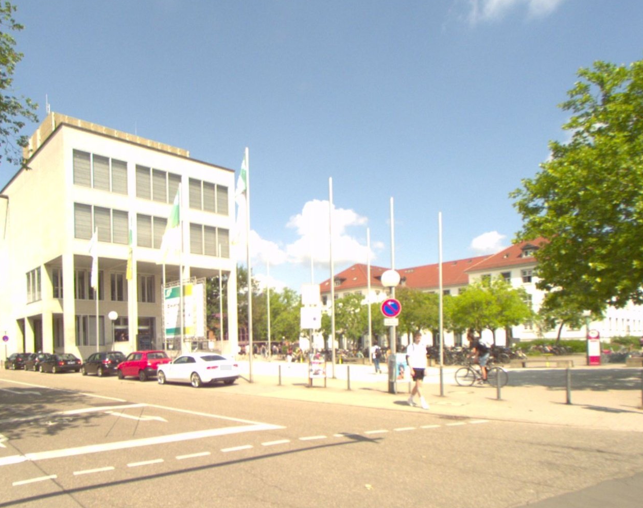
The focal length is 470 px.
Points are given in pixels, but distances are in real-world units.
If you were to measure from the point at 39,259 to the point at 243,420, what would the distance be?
123ft

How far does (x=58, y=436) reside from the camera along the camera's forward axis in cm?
791

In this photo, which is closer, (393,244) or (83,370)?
(393,244)

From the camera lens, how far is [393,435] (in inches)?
317

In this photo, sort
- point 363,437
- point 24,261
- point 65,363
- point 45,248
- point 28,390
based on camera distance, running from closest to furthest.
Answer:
point 363,437 < point 28,390 < point 65,363 < point 45,248 < point 24,261

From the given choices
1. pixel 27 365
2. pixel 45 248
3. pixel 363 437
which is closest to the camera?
pixel 363 437

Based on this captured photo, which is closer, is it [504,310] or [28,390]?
[28,390]

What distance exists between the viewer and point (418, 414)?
1124 cm

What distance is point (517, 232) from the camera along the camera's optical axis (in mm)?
18297

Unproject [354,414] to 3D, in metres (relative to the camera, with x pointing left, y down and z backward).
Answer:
(-0.74, 3.74, -10.74)

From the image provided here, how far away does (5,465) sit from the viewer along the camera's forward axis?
19.3 ft

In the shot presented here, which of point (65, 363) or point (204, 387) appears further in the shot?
point (65, 363)

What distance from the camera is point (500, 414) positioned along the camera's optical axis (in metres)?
10.8

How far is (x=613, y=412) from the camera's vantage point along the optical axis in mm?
10575

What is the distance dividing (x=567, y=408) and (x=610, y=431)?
2333mm

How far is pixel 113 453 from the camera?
261 inches

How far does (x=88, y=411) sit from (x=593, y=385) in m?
15.2

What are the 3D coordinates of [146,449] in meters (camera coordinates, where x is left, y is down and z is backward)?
(2.88, 3.16, -6.91)

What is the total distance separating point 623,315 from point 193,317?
63.8 metres

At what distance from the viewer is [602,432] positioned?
8666mm

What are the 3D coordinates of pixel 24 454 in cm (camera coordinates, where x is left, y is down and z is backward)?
(489, 322, -654)

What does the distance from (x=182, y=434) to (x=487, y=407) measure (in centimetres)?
743

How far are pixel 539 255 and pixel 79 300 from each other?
36.3 m
